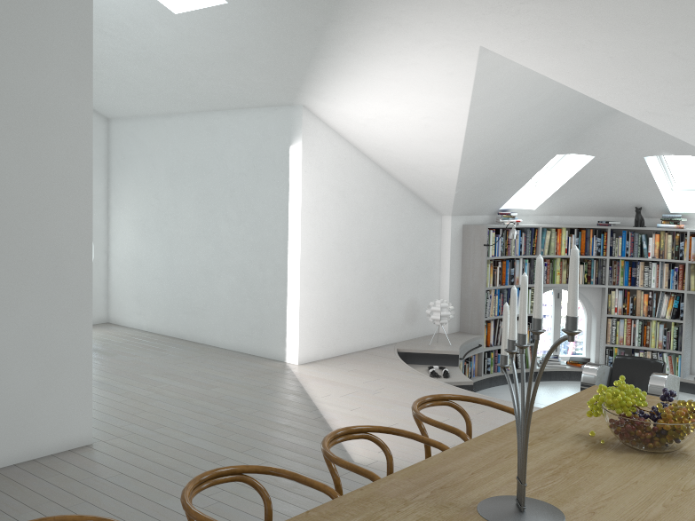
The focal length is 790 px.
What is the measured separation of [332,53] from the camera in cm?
656

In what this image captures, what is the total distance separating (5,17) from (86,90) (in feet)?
2.23

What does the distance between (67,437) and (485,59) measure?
162 inches

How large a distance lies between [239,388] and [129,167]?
390 centimetres

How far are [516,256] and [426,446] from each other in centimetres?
664

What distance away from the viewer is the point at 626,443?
3.09 m

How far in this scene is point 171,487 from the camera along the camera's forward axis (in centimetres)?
467

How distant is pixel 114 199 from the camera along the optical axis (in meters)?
9.86

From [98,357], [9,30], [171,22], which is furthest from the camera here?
[98,357]

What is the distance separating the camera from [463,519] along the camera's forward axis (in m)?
2.43

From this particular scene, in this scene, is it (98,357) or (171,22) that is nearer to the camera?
(171,22)

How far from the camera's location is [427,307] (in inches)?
364

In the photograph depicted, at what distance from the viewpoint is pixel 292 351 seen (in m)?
8.02

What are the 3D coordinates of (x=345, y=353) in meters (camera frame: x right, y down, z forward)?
(-0.02, 1.01, 8.57)

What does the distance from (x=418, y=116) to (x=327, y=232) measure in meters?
1.62

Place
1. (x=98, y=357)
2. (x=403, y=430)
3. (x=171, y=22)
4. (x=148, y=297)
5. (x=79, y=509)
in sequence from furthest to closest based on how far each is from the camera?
(x=148, y=297) → (x=98, y=357) → (x=171, y=22) → (x=79, y=509) → (x=403, y=430)

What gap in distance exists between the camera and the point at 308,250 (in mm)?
7973

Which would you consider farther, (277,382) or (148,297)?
(148,297)

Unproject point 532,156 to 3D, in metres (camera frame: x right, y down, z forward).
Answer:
(2.07, -1.17, 8.92)

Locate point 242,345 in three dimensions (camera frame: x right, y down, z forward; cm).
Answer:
(-113, 92, 848)

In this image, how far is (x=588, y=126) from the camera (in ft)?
28.8

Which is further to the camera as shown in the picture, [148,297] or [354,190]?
[148,297]

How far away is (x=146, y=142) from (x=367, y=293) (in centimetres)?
325
